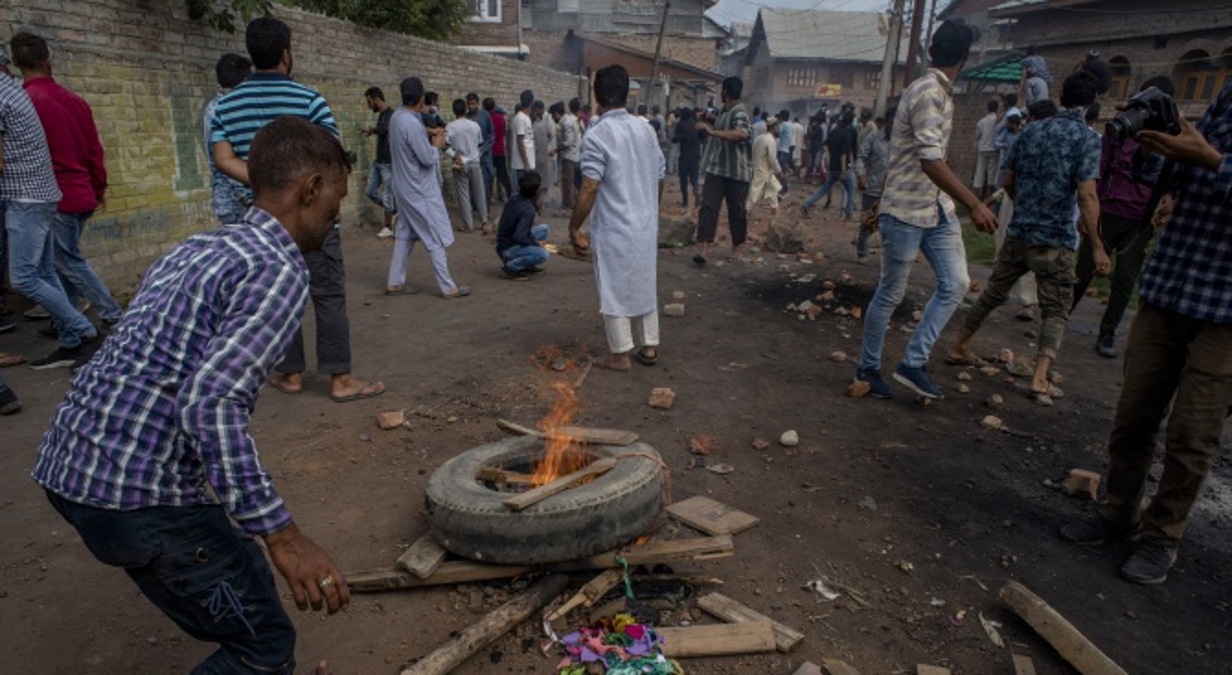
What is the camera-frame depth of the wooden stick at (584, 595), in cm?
260.7
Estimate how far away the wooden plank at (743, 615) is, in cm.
257.0
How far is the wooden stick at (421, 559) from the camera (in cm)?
268.6
